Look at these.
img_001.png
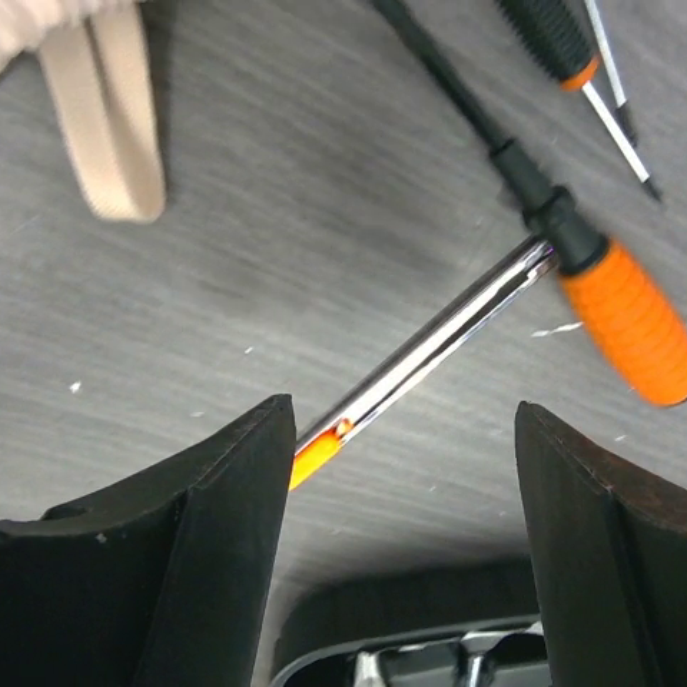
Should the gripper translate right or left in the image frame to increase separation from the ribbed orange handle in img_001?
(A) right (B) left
B
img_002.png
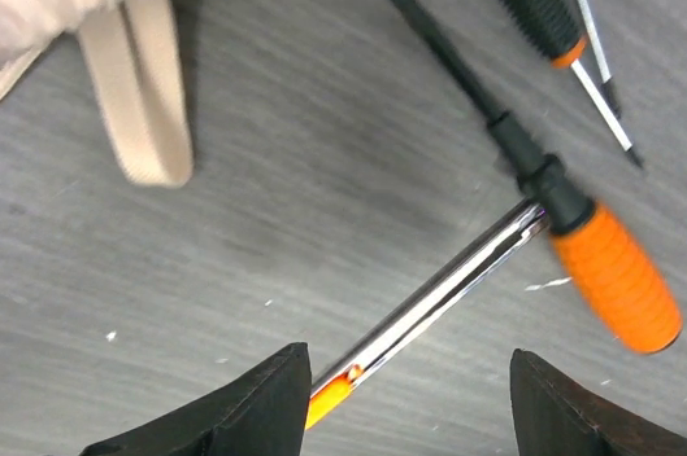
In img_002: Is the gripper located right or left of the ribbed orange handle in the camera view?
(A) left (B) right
A
